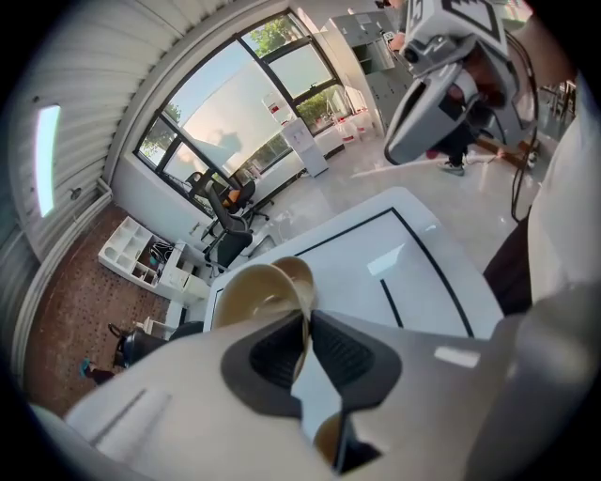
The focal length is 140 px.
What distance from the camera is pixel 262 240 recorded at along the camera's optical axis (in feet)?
6.074

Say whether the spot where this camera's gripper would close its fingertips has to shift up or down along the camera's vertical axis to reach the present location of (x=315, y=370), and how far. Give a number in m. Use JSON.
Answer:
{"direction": "down", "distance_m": 0.126}

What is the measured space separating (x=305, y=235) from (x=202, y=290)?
2.431 meters

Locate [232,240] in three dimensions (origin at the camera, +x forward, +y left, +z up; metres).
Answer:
(1.317, 0.717, -0.014)

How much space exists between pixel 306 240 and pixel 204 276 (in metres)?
2.948

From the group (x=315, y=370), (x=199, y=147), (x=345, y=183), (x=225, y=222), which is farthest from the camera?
(x=199, y=147)

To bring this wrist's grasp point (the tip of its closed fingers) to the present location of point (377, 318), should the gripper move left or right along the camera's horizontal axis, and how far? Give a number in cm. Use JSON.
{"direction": "right", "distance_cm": 8.4}

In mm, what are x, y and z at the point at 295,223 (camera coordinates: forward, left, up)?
(1717, 116, 200)

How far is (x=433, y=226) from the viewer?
0.173m

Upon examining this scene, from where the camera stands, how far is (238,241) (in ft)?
4.047

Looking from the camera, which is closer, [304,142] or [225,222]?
[225,222]

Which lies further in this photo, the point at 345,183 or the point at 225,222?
the point at 345,183

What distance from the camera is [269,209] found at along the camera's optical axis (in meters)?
2.272

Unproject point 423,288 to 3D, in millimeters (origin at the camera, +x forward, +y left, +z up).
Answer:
(143, -149, -62)

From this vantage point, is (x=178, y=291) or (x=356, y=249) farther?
(x=178, y=291)

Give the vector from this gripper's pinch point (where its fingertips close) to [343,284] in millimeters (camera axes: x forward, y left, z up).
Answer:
(97, -50, -15)

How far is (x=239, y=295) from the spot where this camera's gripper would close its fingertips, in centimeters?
8.4

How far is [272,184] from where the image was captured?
7.655 ft

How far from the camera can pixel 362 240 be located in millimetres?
228

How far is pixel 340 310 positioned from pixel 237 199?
83.62 inches

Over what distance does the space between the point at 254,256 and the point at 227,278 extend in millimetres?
1464

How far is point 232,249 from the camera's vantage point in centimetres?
124.4

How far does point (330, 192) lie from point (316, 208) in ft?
0.894

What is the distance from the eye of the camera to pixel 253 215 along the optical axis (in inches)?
88.84

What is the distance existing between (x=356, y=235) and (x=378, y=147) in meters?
2.148

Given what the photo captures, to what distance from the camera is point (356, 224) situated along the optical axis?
25.2 centimetres

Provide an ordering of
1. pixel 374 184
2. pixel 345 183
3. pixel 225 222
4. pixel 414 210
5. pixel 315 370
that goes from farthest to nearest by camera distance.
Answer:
pixel 345 183 → pixel 374 184 → pixel 225 222 → pixel 414 210 → pixel 315 370
